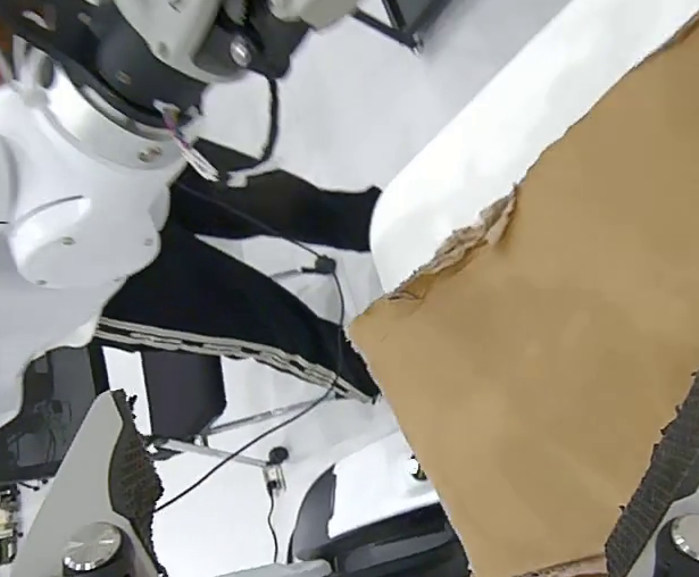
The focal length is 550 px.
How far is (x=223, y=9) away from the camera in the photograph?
223 mm

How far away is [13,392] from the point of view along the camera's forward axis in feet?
1.540

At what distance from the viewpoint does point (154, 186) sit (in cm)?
29.9

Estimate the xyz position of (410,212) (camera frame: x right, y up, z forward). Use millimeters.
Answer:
(47, 61, 467)

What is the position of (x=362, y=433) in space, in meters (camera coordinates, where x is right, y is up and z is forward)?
(0.015, -0.373, 1.362)

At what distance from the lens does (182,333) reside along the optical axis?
3.082 feet

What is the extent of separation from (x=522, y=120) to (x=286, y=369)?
813 mm

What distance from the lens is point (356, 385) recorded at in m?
1.180

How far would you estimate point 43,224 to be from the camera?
0.957 ft

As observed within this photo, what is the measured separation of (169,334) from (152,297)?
67mm

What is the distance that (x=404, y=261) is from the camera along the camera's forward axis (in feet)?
1.541

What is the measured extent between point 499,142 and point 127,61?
25.0 centimetres

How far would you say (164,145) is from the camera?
278 mm

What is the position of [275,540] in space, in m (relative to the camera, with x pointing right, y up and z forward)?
(-0.250, -0.787, 1.643)

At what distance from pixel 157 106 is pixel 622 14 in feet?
0.901

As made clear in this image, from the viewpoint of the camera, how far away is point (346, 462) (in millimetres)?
1047
